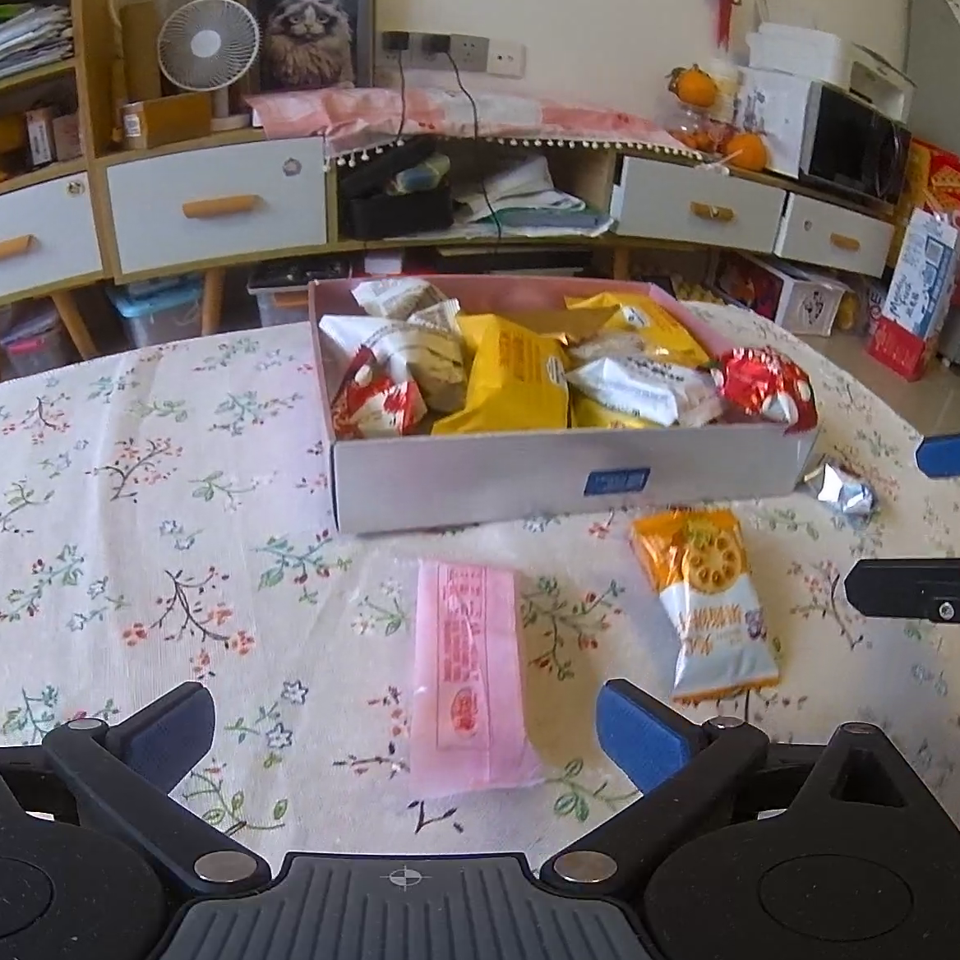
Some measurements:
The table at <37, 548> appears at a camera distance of 25.6 cm.
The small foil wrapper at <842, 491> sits 28.0 cm from the camera.
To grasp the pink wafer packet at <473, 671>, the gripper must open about 3.3 cm.
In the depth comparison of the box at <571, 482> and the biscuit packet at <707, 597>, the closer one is the biscuit packet.
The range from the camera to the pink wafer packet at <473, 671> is 18.3 cm.
